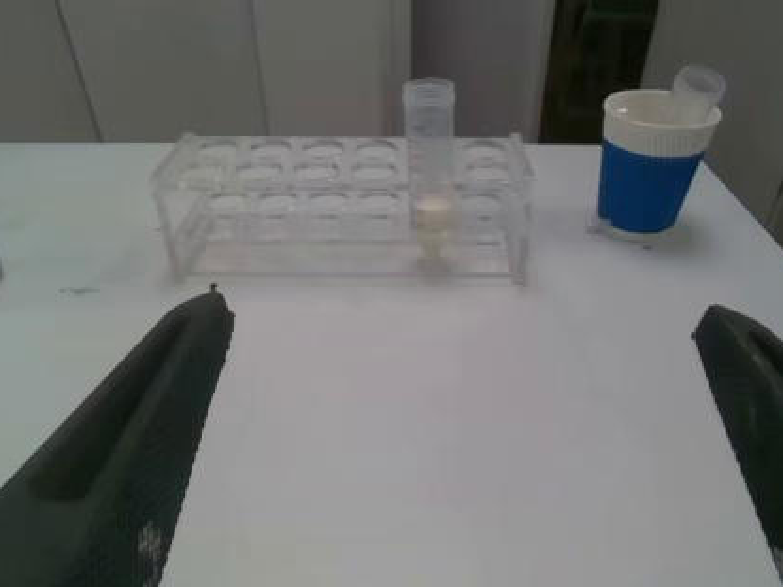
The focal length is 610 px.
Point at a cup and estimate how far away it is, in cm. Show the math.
Position in the image: (653, 150)
Endpoints: (624, 234), (667, 94)
Size in pixels = sqrt((667 - 624)^2 + (234 - 94)^2) = 146 px
Actual size ≈ 10.4 cm
Distance from the camera = focal length * actual size / size in pixels = 610 * 10.4 / 146 = 43.5 cm
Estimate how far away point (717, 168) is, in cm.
153.6
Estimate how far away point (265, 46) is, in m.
1.250
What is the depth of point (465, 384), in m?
0.339
